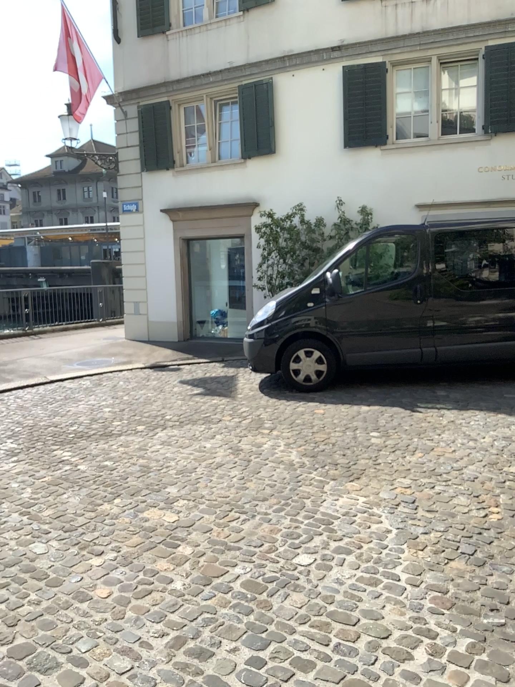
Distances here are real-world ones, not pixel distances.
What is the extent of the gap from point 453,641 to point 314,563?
0.79 m

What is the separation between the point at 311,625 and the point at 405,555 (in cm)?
74

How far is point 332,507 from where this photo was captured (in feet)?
11.4

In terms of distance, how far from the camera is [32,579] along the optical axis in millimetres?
2834

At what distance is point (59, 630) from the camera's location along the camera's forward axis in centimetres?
240

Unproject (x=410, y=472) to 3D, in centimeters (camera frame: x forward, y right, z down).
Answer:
(400, 106, 91)

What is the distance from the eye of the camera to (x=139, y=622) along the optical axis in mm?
2420

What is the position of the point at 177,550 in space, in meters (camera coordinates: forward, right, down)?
(3.04, -0.43, 1.11)

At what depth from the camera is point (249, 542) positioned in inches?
122

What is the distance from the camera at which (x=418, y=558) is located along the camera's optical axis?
112 inches

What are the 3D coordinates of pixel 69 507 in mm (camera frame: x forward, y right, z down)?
(3703, -1218, 1069)

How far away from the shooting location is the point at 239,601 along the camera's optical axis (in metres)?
2.54

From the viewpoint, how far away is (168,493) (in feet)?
12.6

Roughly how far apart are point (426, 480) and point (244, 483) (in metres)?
1.23

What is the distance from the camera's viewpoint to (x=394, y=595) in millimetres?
2527
